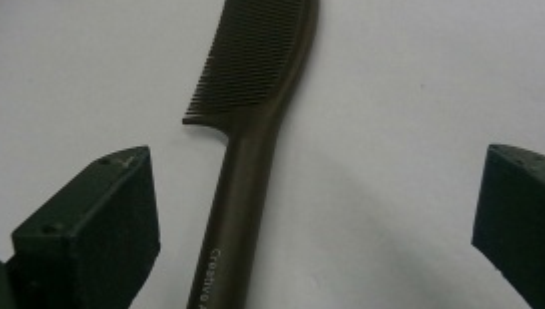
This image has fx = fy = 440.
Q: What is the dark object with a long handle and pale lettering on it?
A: It is a comb.
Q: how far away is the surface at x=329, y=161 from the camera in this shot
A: ~16.9 cm
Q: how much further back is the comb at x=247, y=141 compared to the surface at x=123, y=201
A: ~8.7 cm
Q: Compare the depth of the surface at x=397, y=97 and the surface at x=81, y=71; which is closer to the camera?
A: the surface at x=397, y=97
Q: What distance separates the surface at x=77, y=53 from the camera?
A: ~24.7 cm
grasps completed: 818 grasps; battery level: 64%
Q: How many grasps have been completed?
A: 818 grasps
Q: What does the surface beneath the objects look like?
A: It is a plain, smooth, whitish-grey surface.
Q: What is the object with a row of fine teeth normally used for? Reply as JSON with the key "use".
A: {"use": "combing and styling hair"}
